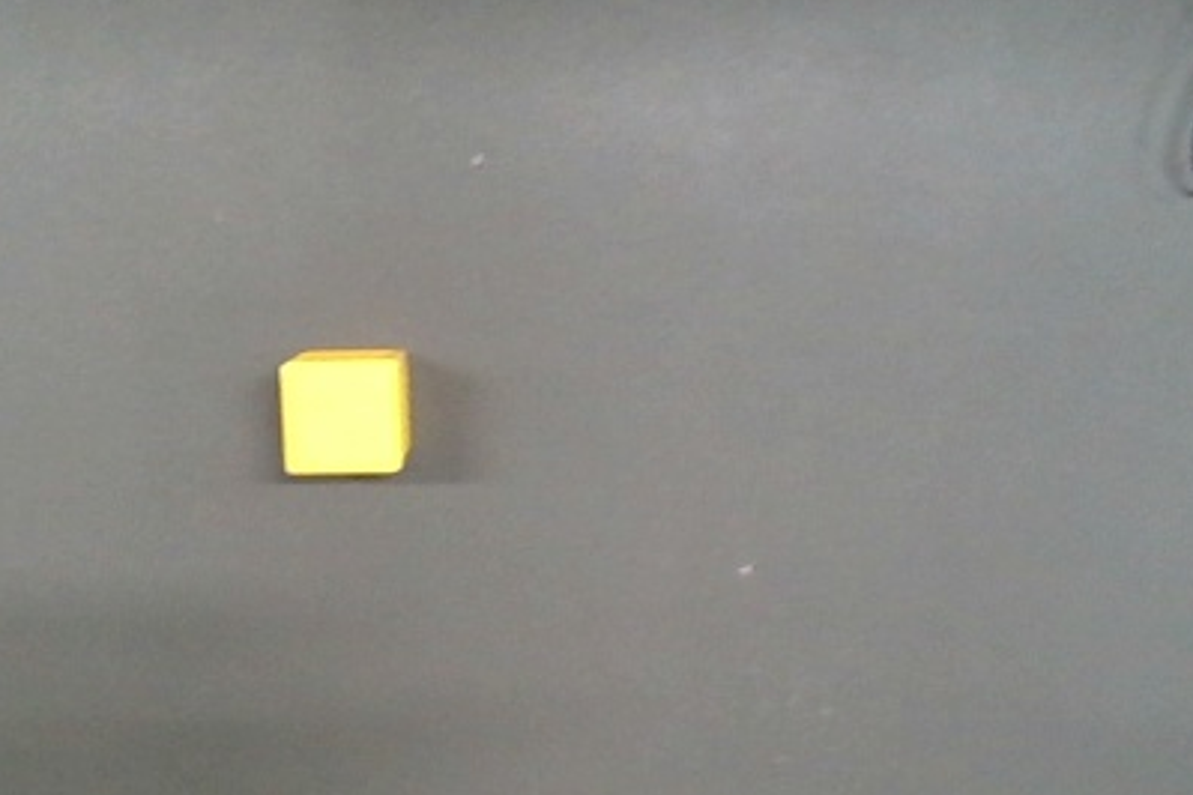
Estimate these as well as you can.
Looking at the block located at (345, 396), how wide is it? 5.5 centimeters
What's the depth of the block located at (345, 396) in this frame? 50.6 centimeters
